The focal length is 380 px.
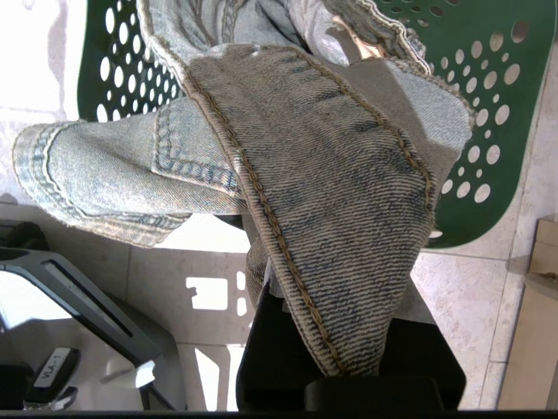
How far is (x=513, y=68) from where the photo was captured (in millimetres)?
377

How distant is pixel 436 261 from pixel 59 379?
582mm

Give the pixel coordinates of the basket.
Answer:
[504, 116]

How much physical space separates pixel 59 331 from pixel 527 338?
2.417 ft

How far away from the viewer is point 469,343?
2.262 ft

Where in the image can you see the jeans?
[317, 174]

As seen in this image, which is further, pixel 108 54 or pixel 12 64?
pixel 12 64

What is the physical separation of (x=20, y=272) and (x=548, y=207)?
0.804 m

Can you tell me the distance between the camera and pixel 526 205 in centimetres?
66.1

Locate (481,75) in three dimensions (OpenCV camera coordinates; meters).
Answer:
(0.229, -0.151, 0.412)

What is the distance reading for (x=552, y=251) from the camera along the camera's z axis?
2.041ft

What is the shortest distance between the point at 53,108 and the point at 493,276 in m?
0.791

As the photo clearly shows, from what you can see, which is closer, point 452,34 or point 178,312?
point 452,34

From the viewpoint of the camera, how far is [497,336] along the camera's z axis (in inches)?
27.23

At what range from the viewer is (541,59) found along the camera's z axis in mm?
349

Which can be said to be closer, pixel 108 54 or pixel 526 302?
pixel 108 54

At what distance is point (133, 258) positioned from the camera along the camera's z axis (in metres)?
0.609

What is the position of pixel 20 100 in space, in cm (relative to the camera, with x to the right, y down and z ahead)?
(-38.1, -16.0, 56.7)

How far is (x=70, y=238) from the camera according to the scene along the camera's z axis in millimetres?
597
